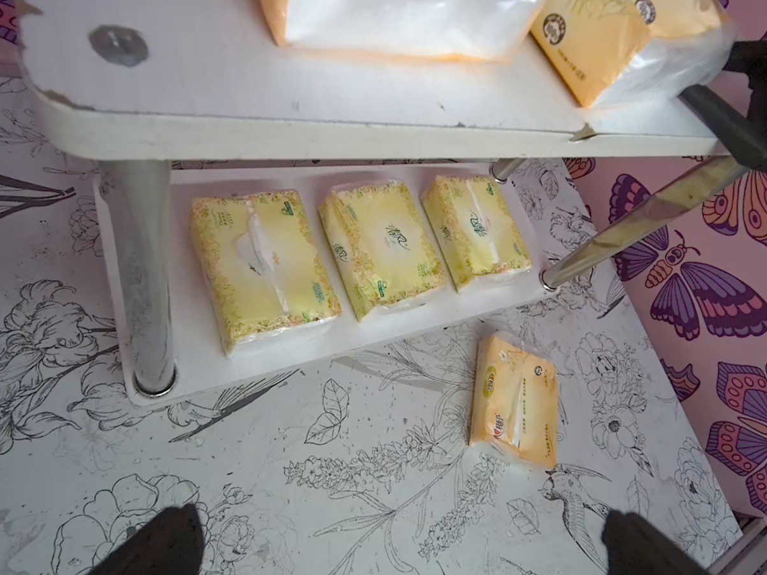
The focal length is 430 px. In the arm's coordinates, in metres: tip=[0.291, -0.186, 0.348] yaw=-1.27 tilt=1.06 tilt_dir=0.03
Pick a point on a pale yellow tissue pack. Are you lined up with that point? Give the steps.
Pale yellow tissue pack: at (272, 293)
Spot straight below the gripper: (230, 551)
Gap right in the image ≈ -0.013 m (measured in the arm's xy plane; from this camera angle, the point appears right of the landing spot)
Gap up in the image ≈ 0.165 m
Image right, in the arm's axes = (cos(yaw), sin(yaw)) = (cos(-1.27), sin(-1.27)) = (0.296, -0.955)
Image up, in the arm's axes = (-sin(yaw), cos(yaw)) = (0.955, 0.296)
Move = gap right × image right + gap up × image up = -0.013 × (0.296, -0.955) + 0.165 × (0.955, 0.296) = (0.154, 0.061) m
New position = tip + move = (0.291, -0.186) + (0.154, 0.061) = (0.445, -0.125) m
Distance to move = √(0.154² + 0.061²) = 0.166 m
Lined up (within 0.02 m)? 0.166 ≥ 0.02, so no
